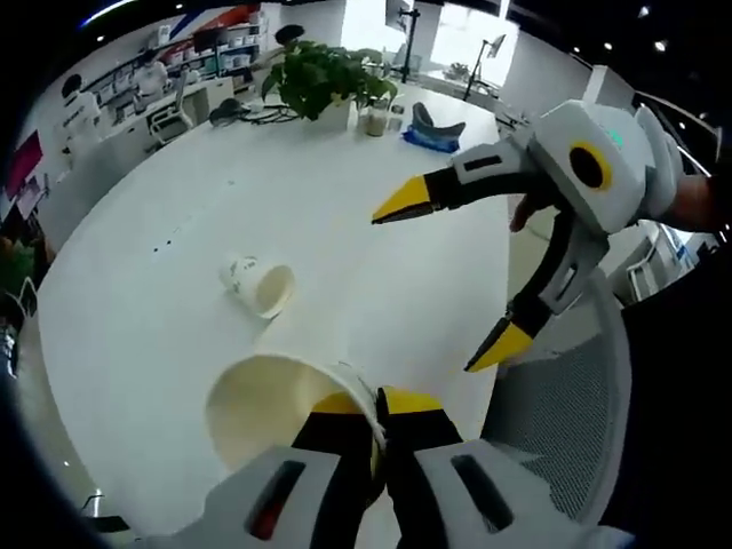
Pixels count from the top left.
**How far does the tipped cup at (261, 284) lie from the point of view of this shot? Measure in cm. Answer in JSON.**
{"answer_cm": 25.0}

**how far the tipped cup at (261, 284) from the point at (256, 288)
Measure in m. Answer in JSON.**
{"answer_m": 0.008}

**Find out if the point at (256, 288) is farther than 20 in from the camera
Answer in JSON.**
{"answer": false}

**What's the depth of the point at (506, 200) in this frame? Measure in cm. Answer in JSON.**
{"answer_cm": 54.1}

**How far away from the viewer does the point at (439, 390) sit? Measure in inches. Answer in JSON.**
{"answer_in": 10.5}

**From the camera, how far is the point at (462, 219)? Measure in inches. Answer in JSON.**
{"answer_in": 18.2}

